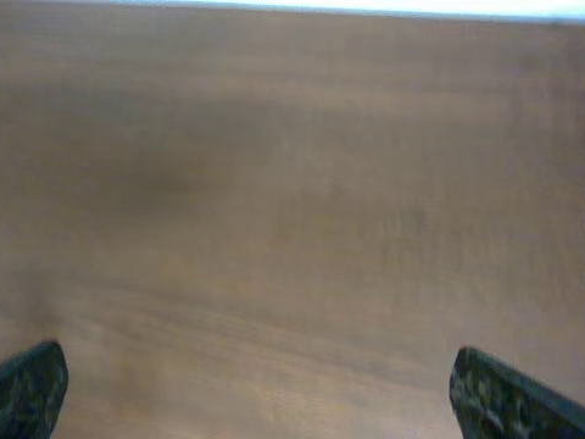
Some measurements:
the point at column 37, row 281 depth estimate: 374mm
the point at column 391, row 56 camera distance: 447mm
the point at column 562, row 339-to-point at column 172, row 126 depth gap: 89mm
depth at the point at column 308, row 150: 411mm
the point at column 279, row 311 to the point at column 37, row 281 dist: 244mm
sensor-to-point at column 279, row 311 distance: 356mm
